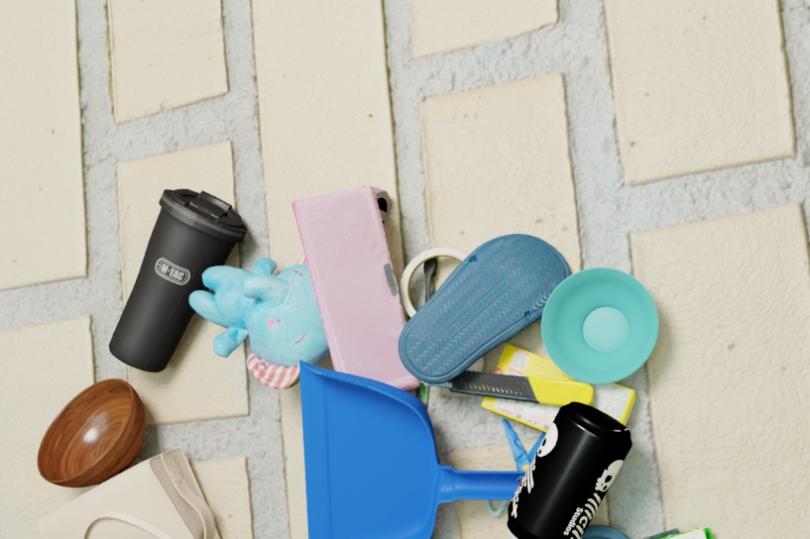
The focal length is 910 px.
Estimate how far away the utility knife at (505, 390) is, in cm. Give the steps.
Edges: (436, 386), (592, 401)
Physical size across the line of sight: about 16.8 cm
Size in the image = sqrt((592 - 436)^2 + (401 - 386)^2) = 157 px
Depth = focal length * physical size / size in the image = 910 * 16.8 / 157 = 97.4 cm
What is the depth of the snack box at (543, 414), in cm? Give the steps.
Edges: (494, 370), (628, 420)
Physical size across the line of sight: about 15.4 cm
Size in the image = sqrt((628 - 494)^2 + (420 - 370)^2) = 143 px
Depth = focal length * physical size / size in the image = 910 * 15.4 / 143 = 98.0 cm
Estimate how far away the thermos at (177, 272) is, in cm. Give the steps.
Edges: (212, 194), (127, 365)
Physical size across the line of sight: about 23.1 cm
Size in the image = sqrt((212 - 127)^2 + (365 - 194)^2) = 191 px
Depth = focal length * physical size / size in the image = 910 * 23.1 / 191 = 110.1 cm
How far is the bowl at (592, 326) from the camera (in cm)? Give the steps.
Edges: (540, 326), (659, 326)
Physical size across the line of sight: about 12.5 cm
Size in the image = 659 - 540 = 119 px
Depth = focal length * physical size / size in the image = 910 * 12.5 / 119 = 95.6 cm
